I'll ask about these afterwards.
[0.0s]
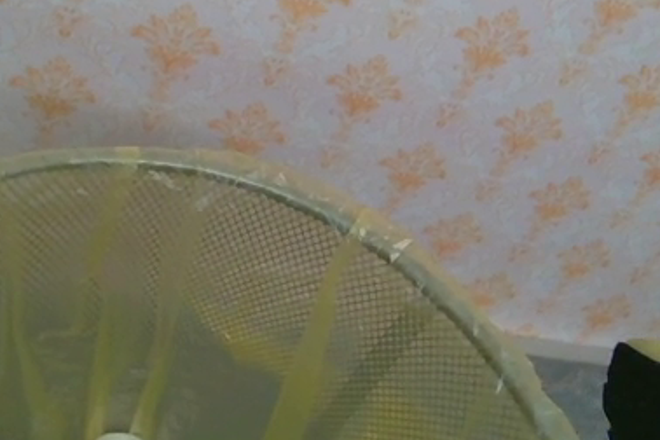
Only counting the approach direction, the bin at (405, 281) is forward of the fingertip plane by 6.0 inches.
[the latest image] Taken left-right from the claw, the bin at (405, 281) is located 2.2 inches right.
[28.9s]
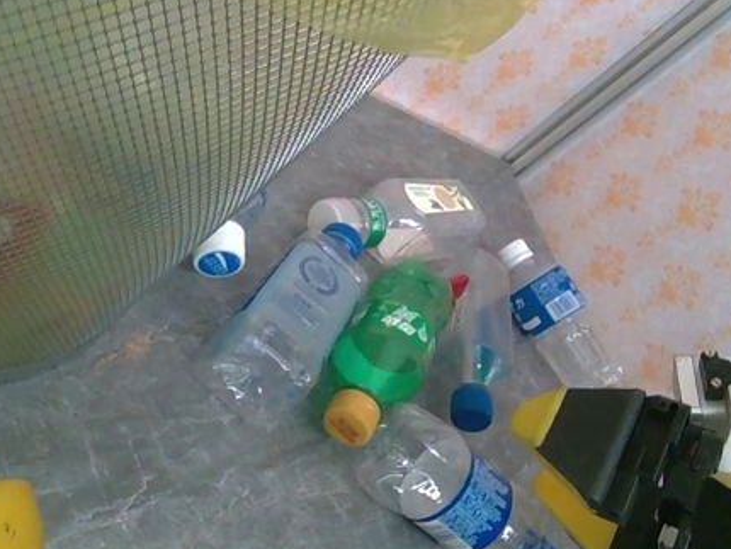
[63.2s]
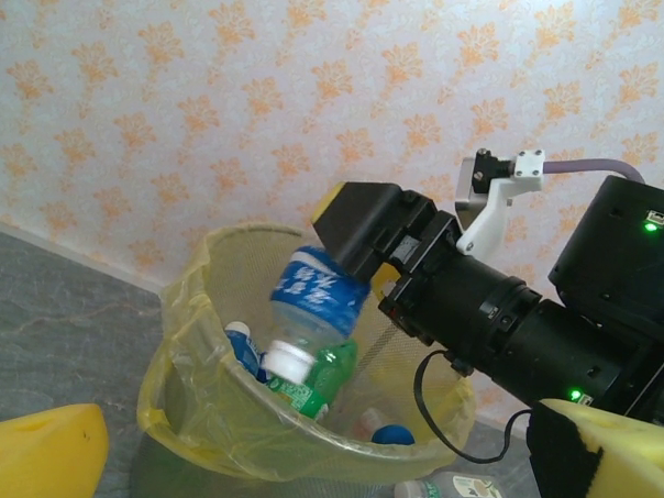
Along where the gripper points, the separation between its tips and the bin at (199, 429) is 5.6 inches.
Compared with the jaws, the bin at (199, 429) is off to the left.
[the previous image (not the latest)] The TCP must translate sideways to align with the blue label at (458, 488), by 2.2 inches right.
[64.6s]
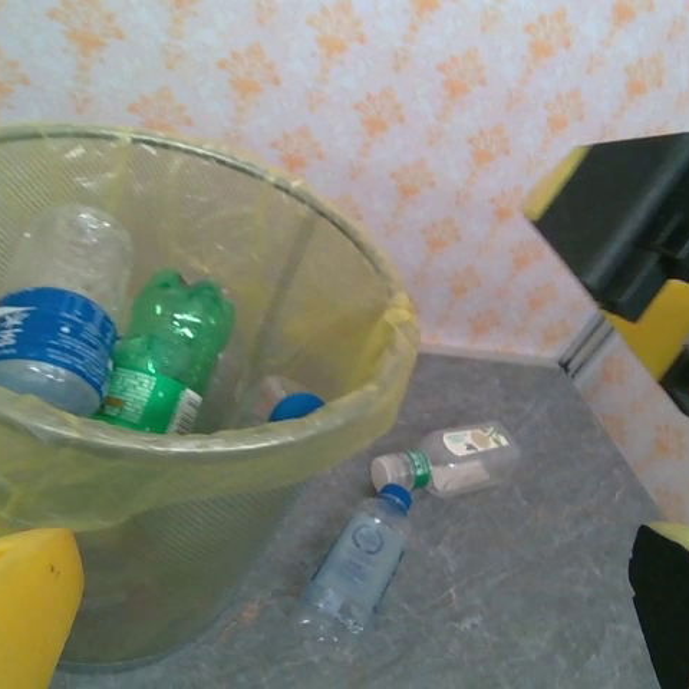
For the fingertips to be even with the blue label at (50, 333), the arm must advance 6.9 inches.
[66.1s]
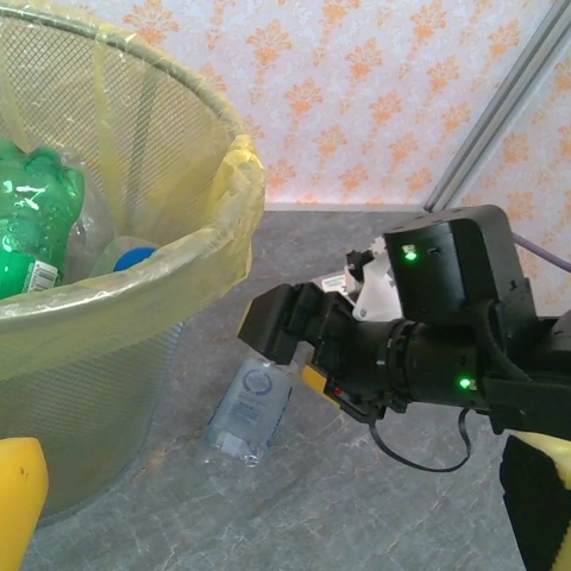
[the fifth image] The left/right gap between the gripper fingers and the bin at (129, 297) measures 2.1 inches left.
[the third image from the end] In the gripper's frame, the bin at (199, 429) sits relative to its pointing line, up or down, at 6.1 inches down.
